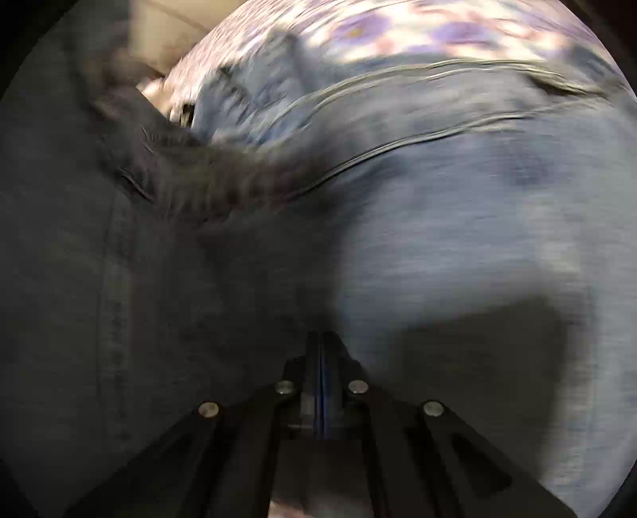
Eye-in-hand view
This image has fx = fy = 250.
[request] Is the spot at pixel 358,404 in excess of 38 millimetres from the lens?
[reply] Yes.
[request] What's the z-distance of the spot at pixel 317,413 from the camera? (Unit: mm) Roughly is fine. Don't use digits.
[reply] Seventy-seven millimetres.
[request] In this photo, does the spot at pixel 444,412 lie less than 200 millimetres from the point the shot was taken from?
[reply] Yes.
[request] Estimate how far from the lens the spot at pixel 389,427 is. (Unit: mm) Roughly is fine. Don't use digits.
[reply] Sixty-three millimetres.
[request] What's the z-distance of the spot at pixel 339,416 from the camera? (Unit: mm) Roughly is fine. Don't use digits.
[reply] Seventy-four millimetres.
